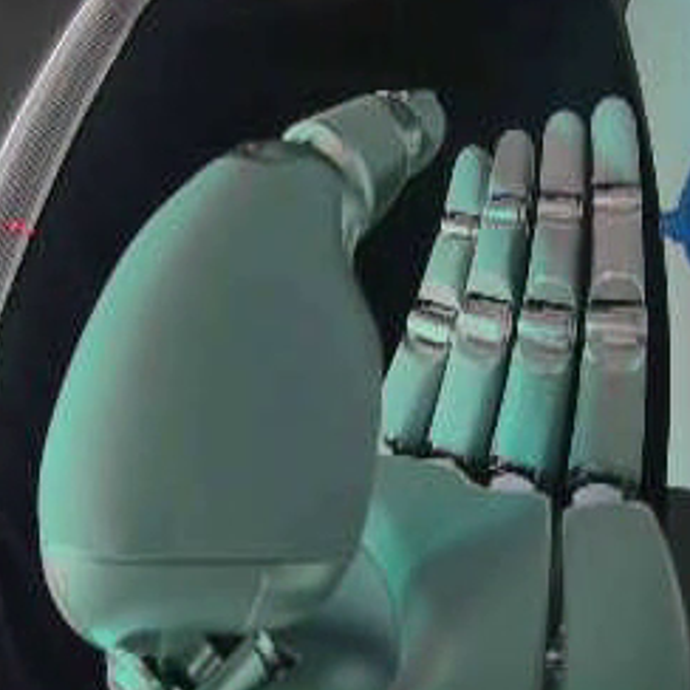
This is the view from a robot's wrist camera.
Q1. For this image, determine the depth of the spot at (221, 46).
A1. 88.0 cm

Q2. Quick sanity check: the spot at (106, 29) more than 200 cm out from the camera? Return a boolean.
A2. false

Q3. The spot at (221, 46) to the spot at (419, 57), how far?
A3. 60.3 cm

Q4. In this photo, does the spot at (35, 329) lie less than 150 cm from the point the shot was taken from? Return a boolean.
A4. true

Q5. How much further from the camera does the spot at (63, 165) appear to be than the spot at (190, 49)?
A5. 21.2 cm

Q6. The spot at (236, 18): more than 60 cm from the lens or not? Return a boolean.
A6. true

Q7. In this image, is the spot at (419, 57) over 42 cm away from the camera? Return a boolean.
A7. true

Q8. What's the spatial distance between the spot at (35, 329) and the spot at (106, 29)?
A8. 98.4 cm

